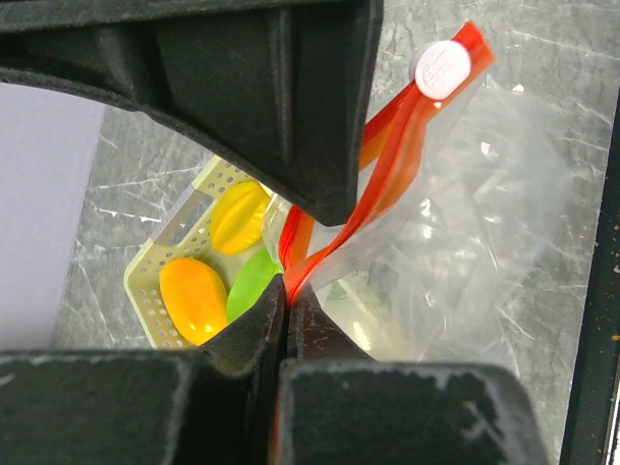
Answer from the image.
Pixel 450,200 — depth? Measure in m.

0.365

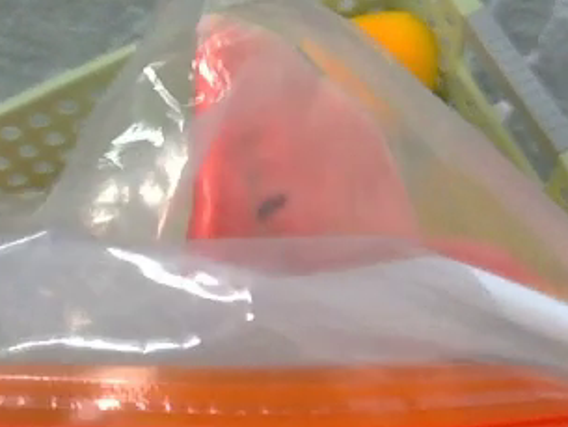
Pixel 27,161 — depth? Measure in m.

0.376

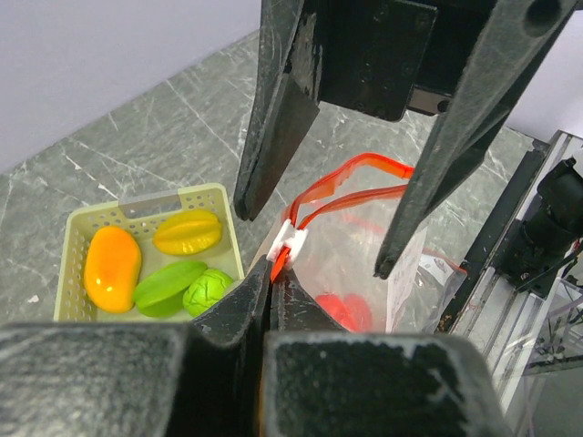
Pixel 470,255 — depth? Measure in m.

0.535

